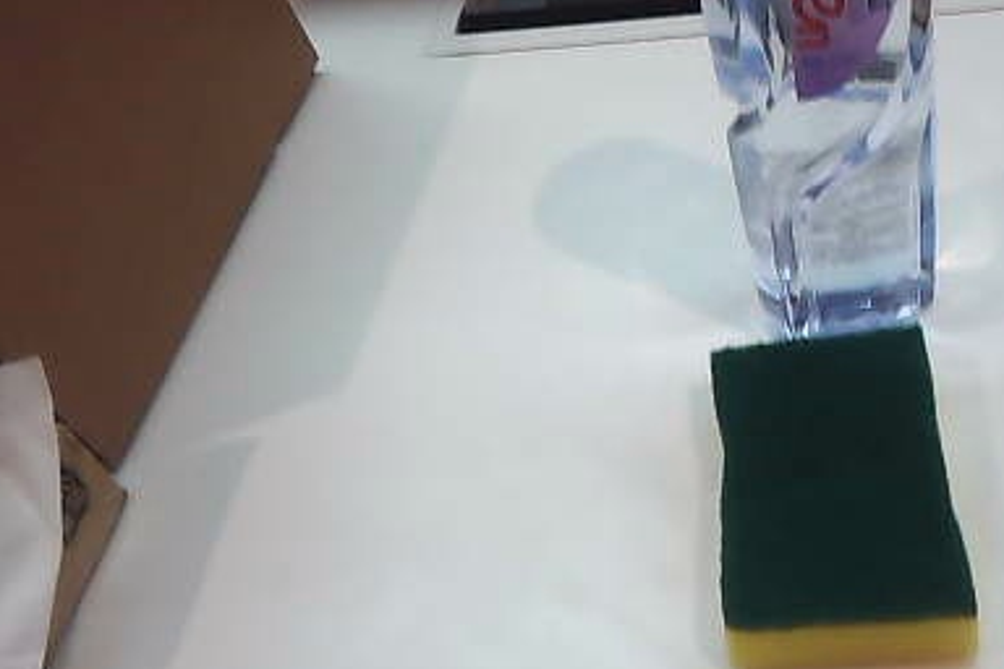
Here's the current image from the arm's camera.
Operator: In normalised coordinates running from -1 at the left edge to +1 at the right edge, is the sponge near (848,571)'s horizontal coordinate positive or negative?
Robot: positive
Operator: If you cut the picture in two and binned the half without the sponge, which half, left or right, did you bin?
Robot: left
